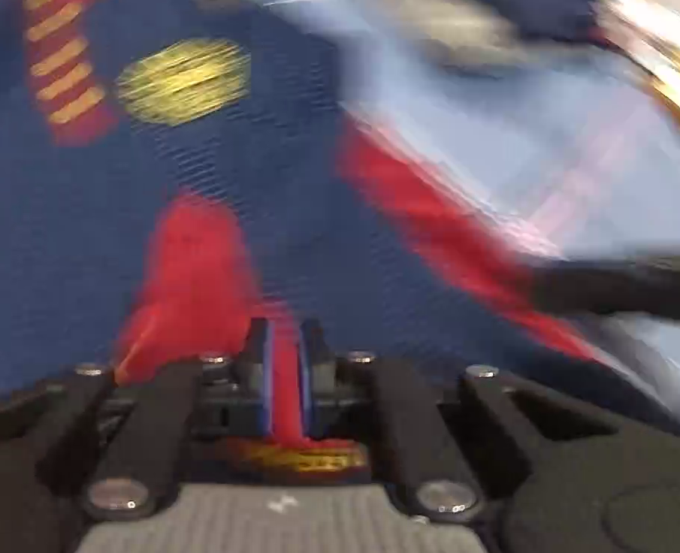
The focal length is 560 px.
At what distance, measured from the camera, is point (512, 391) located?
90 mm

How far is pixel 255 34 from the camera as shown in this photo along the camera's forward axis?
366 mm

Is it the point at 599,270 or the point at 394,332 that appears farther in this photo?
the point at 394,332

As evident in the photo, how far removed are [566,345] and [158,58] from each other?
31.4 cm

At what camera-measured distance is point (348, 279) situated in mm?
284

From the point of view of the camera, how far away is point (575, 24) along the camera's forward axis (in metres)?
0.429

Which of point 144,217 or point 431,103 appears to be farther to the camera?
point 431,103

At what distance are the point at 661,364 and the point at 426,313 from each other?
167 mm

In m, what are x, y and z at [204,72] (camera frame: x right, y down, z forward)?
(-0.090, -0.135, 0.346)

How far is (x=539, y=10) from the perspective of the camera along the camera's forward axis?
1.382 ft

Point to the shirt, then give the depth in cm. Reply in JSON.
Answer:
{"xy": [65, 196], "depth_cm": 26.1}

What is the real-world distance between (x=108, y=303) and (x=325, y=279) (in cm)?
10.7

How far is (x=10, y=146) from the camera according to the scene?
0.868 feet

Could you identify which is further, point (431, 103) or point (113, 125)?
point (431, 103)

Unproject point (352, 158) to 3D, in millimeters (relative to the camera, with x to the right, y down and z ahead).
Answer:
(8, -71, 332)

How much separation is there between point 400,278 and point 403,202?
0.169ft

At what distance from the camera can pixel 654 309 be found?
16.3 cm

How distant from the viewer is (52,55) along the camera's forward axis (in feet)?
1.006
